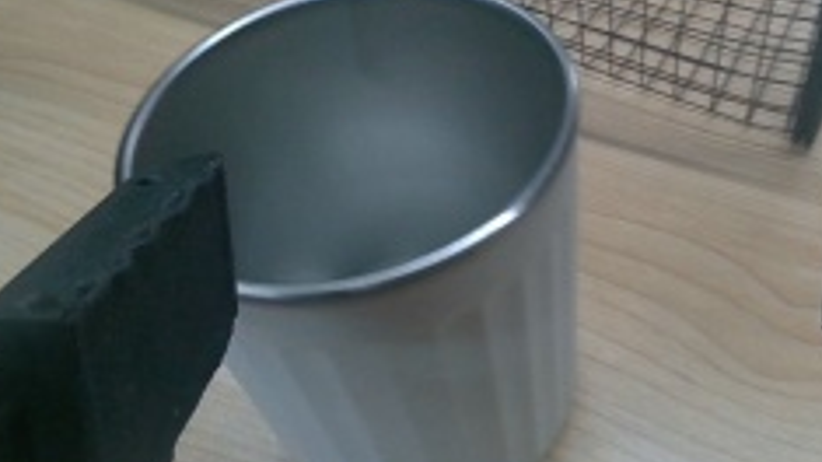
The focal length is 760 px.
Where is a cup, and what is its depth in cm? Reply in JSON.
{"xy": [379, 99], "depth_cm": 19.1}
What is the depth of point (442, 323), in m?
0.12
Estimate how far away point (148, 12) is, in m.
0.37
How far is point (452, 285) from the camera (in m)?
0.12
